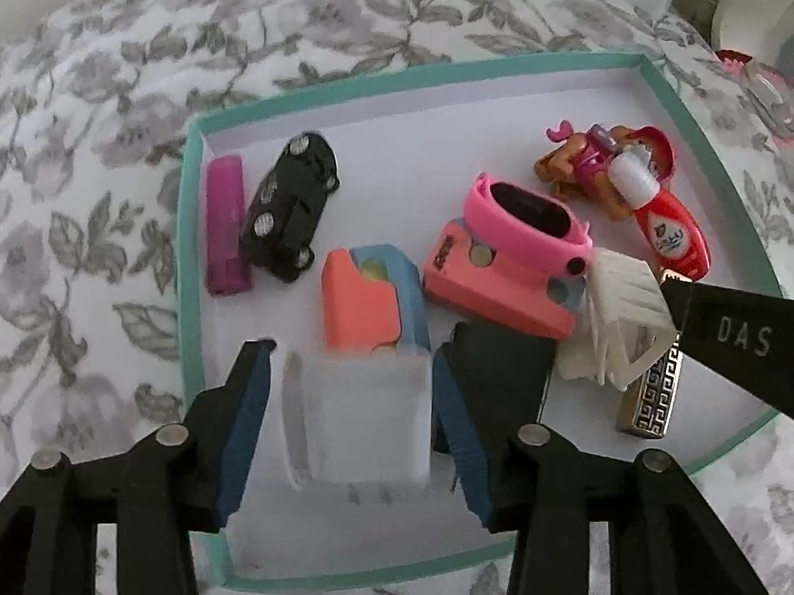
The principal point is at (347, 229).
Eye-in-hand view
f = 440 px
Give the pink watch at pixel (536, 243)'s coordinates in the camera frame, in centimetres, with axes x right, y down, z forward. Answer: (7.7, 0.0, 16.6)
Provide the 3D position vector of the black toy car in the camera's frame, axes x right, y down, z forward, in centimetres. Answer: (-2.7, -1.9, 19.7)
